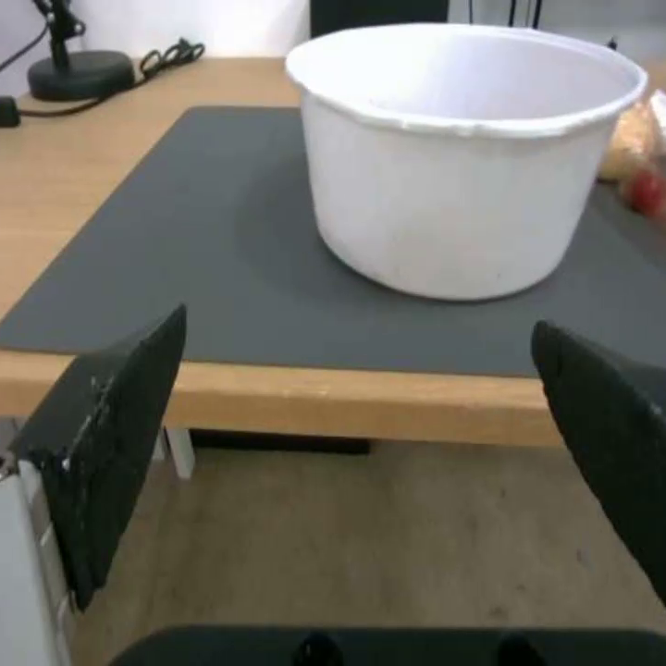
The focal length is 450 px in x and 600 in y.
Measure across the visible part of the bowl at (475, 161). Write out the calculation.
True span ≈ 17.8 cm
Opposite edges: (307, 161), (600, 161)
Span in pixels = 600 - 307 = 293 px
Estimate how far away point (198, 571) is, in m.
1.014
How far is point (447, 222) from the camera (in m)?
0.256
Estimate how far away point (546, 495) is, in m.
1.129
